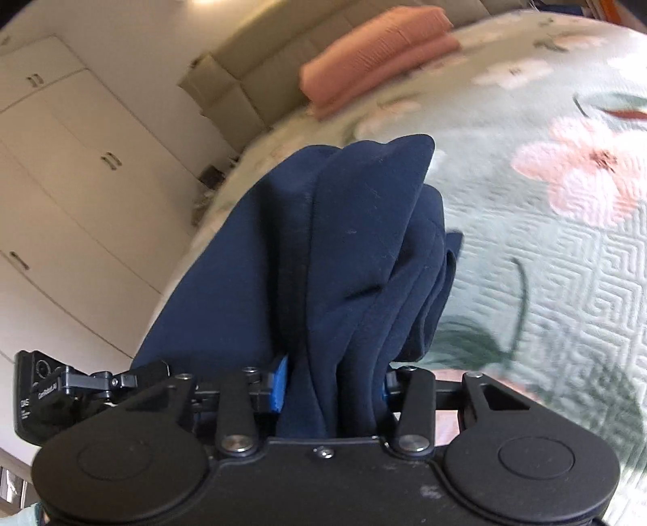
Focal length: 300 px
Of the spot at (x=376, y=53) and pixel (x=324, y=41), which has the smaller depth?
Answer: spot at (x=376, y=53)
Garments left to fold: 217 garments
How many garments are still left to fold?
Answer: There are 217 garments left to fold.
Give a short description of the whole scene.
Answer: A black gripper holds a bunched piece of dark blue fabric beside a bed in a bedroom. The bed has a quilted floral cover, a padded headboard and folded pinkish textiles near the top. White cupboards line the wall on the left.
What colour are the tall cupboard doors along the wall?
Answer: White
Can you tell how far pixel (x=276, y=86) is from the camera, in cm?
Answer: 131.6
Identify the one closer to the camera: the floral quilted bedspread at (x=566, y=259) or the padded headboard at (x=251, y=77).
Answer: floral quilted bedspread
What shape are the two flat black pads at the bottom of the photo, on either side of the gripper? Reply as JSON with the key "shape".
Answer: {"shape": "round"}
